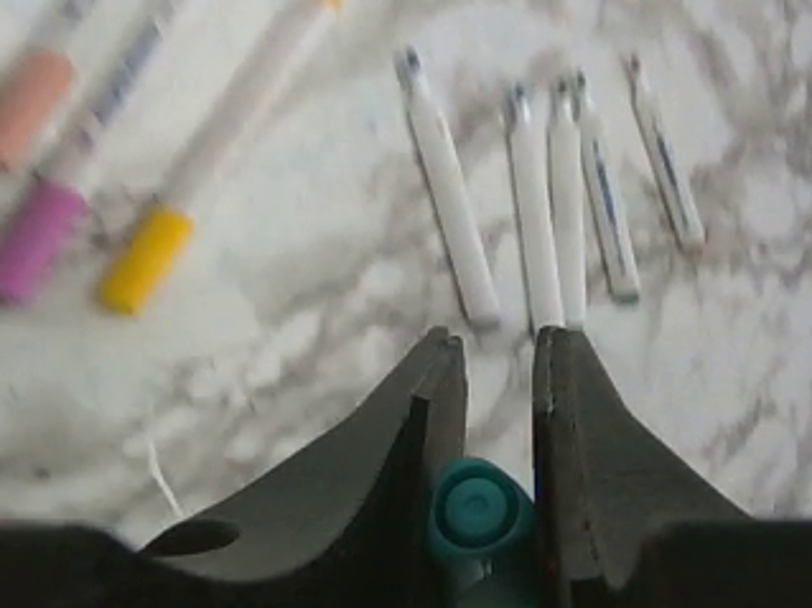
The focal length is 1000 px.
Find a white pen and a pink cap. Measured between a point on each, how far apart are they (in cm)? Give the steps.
White pen: at (434, 143), depth ≈ 36.6 cm
Pink cap: at (44, 225), depth ≈ 24.7 cm
Gap across the image ≈ 8.9 cm
Depth gap = 36.6 − 24.7 = 11.9 cm
Straight-line distance = √(gap across the image² + depth gap²) = √(8.9² + 11.9²) = 14.9 cm
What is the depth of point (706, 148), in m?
0.550
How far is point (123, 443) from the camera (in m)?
0.275
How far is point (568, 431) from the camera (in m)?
0.100
